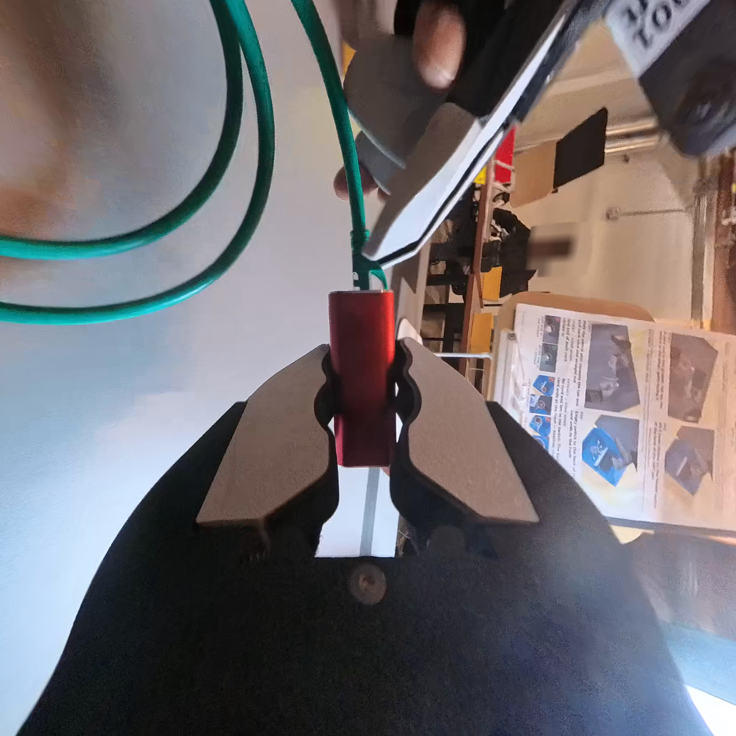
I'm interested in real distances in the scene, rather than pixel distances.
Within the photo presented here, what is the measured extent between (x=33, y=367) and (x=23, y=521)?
0.178 ft

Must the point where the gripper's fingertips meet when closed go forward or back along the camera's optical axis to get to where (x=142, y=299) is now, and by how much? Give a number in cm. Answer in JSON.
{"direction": "back", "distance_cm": 1.9}

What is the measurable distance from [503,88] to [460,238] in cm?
183.2

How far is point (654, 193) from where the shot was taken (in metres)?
3.910

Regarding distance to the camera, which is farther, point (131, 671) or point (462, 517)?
point (462, 517)

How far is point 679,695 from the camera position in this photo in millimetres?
41

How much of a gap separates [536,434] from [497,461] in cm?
42.0

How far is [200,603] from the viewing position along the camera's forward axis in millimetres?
47

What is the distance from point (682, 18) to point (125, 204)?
0.230 meters

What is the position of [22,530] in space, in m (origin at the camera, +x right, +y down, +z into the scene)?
(-0.121, 0.057, 0.108)

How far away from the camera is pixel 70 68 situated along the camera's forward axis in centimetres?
10.9

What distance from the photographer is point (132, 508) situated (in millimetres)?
142

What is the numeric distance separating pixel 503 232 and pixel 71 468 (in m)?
2.512

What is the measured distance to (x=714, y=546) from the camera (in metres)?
2.886

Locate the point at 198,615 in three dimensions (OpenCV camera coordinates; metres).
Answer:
(-0.025, 0.037, 0.046)

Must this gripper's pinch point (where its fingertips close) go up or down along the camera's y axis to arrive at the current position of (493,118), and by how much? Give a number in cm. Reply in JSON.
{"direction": "up", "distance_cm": 7.3}

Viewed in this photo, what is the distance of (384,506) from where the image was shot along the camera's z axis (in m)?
0.498

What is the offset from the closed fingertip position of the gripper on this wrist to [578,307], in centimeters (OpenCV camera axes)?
(30.8, -8.0, 30.7)

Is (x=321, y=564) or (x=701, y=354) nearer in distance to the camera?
(x=321, y=564)

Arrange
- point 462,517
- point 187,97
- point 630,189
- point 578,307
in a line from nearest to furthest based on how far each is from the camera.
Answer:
point 462,517 → point 187,97 → point 578,307 → point 630,189

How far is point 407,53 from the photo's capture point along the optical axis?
105 millimetres

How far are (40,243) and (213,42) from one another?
0.141 meters

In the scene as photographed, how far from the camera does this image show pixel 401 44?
4.14 inches

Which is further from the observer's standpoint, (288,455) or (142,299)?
(142,299)

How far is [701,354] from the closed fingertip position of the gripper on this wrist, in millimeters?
578

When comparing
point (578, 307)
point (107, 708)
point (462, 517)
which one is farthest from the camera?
point (578, 307)

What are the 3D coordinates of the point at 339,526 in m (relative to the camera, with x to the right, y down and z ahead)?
(-0.032, 0.180, 0.350)
